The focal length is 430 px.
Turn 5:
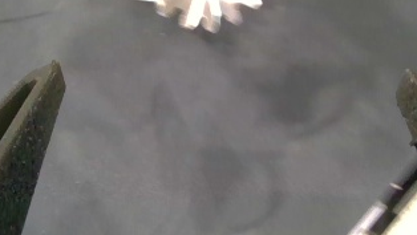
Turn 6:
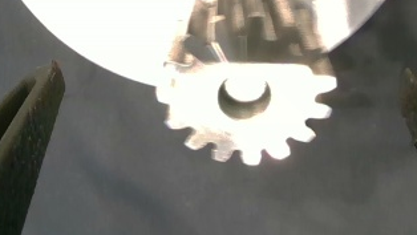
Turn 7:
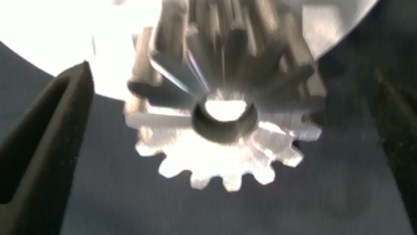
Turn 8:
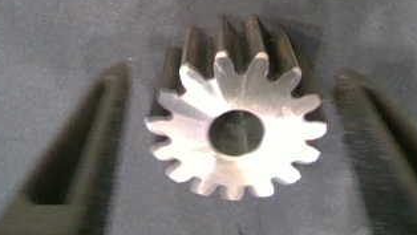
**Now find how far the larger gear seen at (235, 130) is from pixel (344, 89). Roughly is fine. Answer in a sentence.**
The direct distance between pixel (344, 89) and the larger gear seen at (235, 130) works out to 3 cm.

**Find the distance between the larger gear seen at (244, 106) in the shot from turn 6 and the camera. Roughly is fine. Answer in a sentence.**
Seen from the camera, the larger gear seen at (244, 106) in the shot from turn 6 lies at a depth of 12 cm.

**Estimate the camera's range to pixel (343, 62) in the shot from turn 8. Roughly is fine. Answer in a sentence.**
From where the picture was taken, pixel (343, 62) in the shot from turn 8 is about 15 cm away.

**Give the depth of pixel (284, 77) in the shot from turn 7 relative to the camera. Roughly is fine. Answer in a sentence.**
The range from the camera to pixel (284, 77) in the shot from turn 7 is 11 cm.

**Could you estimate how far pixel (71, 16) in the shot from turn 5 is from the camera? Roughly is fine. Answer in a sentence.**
The distance from the camera to pixel (71, 16) in the shot from turn 5 is 20 cm.

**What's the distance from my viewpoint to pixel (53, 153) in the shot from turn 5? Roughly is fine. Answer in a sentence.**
The distance between the lens and pixel (53, 153) in the shot from turn 5 is 22 cm.

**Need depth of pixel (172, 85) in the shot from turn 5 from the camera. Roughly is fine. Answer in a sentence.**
In camera coordinates, pixel (172, 85) in the shot from turn 5 has a depth of 22 cm.

